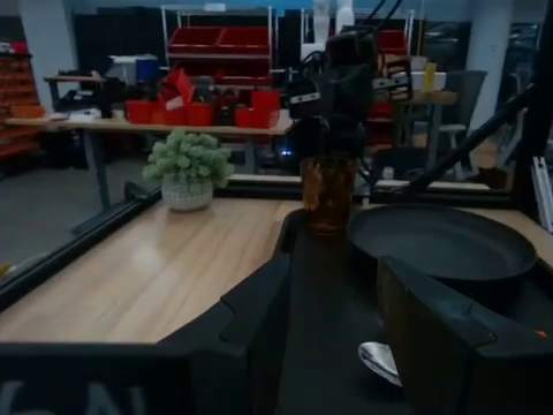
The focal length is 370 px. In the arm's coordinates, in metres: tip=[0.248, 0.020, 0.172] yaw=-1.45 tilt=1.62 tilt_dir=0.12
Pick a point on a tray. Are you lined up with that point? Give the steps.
Tray: pixel (333, 336)
Where the gripper would land if lowered straight down: below the picture
Gap right in the picture ≈ 0.017 m
Gap up in the picture ≈ 0.223 m
Picture right, in the arm's axes = (cos(yaw), sin(yaw)) = (cos(-1.45), sin(-1.45)) = (0.121, -0.993)
Picture up, in the arm's axes = (-sin(yaw), cos(yaw)) = (0.993, 0.121)
Move = gap right × picture right + gap up × picture up = 0.017 × (0.121, -0.993) + 0.223 × (0.993, 0.121) = (0.223, 0.010) m
Goal = tip + move = (0.248, 0.020) + (0.223, 0.010) = (0.471, 0.030) m
Length of the move = √(0.223² + 0.010²) = 0.223 m
Lined up (within 0.02 m)? 0.223 ≥ 0.02, so no
